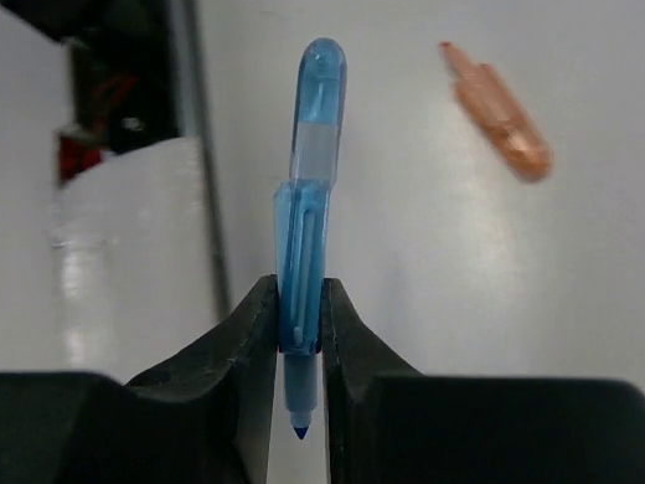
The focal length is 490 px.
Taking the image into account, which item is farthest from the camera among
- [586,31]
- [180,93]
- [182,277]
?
[180,93]

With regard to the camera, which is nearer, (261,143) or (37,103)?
(261,143)

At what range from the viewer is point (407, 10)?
0.352m

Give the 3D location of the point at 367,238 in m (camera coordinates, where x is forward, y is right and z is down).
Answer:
(0.333, 0.031, -0.002)

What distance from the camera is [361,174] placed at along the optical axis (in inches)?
13.44

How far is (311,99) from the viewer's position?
0.429 ft

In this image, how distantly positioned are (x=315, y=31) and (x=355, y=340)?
0.334 meters

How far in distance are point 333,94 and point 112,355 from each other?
0.324 meters

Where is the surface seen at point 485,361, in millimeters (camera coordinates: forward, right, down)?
(296, 99, 72)

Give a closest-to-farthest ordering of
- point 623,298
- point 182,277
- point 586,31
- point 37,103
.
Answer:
point 623,298
point 586,31
point 182,277
point 37,103

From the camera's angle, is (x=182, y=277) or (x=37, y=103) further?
(x=37, y=103)

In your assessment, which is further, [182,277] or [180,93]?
[180,93]

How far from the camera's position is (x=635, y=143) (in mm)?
290

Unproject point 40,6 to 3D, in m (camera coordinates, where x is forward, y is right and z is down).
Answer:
(0.304, -0.182, -0.151)

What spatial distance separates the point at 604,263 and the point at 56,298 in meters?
0.413

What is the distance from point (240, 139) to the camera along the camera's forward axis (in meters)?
0.379

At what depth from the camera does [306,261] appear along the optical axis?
12.9 centimetres

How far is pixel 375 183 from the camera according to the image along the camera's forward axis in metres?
0.338

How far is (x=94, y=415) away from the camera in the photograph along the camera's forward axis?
3.6 centimetres

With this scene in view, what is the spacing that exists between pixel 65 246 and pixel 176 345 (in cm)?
14.5

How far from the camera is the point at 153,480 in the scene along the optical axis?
0.159 ft

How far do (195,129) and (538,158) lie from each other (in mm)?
256

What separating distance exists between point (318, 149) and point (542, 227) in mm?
216
